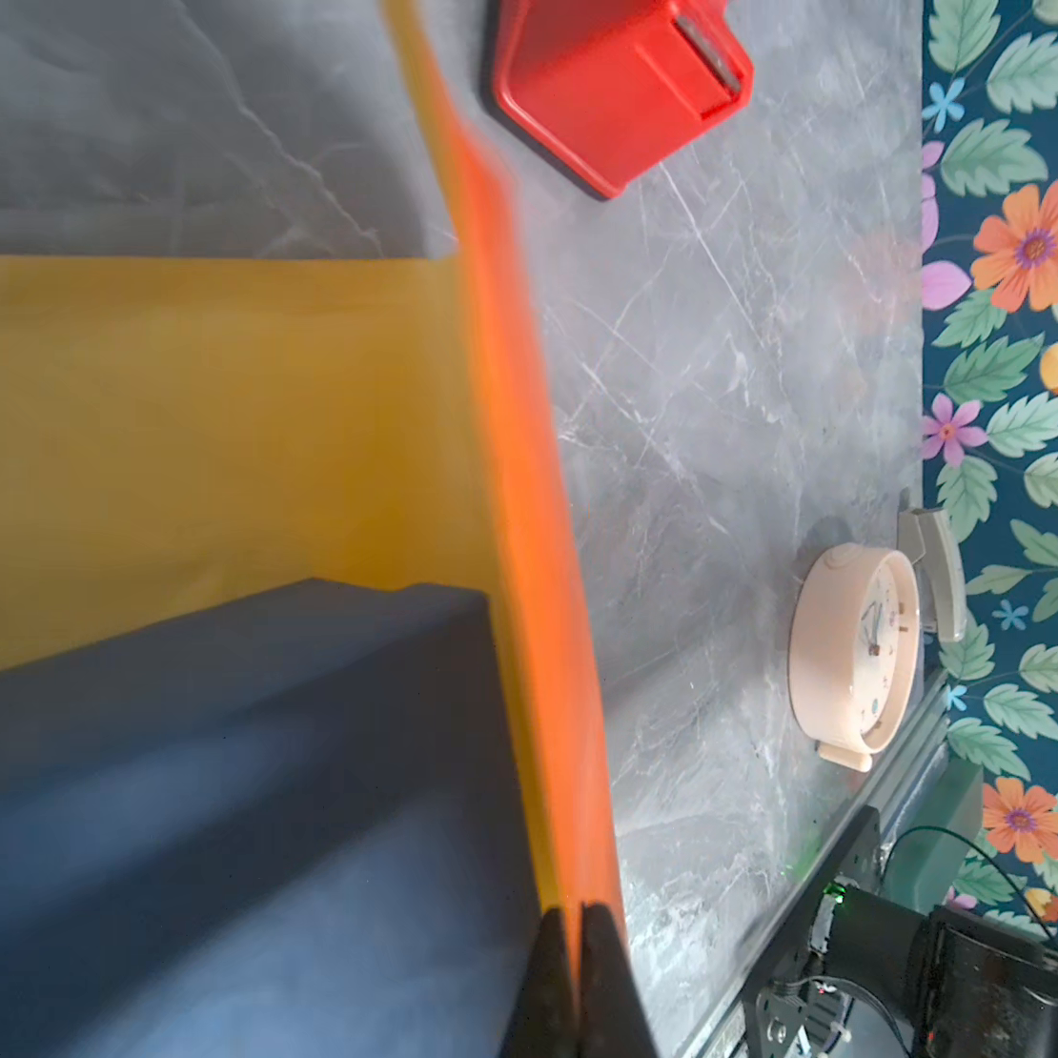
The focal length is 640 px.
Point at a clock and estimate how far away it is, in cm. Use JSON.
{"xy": [857, 625], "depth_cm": 37.3}
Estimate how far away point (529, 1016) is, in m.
0.075
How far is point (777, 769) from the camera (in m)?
0.394
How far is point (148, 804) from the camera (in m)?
0.086
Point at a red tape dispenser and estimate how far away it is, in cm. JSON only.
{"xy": [615, 77], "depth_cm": 18.4}
